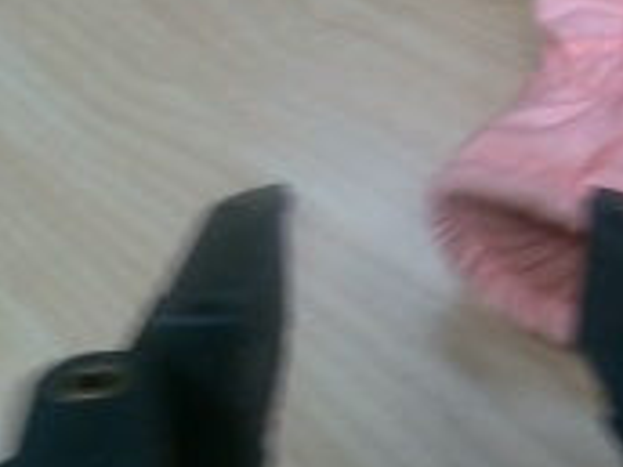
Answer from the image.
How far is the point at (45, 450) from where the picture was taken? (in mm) about 62 millimeters
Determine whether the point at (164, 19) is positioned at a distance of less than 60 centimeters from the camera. yes
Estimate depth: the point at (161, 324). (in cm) about 7.3 centimeters
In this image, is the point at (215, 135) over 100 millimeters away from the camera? yes
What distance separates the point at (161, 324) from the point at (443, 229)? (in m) about 0.108 meters
